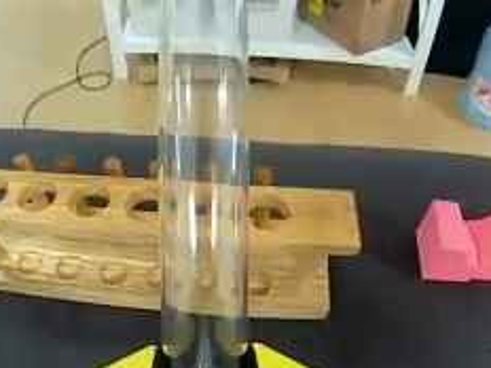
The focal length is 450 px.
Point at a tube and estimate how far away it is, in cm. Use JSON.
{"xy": [206, 60], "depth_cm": 11.2}
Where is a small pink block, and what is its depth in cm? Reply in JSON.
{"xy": [464, 250], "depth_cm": 25.9}
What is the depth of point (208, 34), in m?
0.112
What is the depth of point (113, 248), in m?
0.283
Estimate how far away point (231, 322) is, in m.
0.099
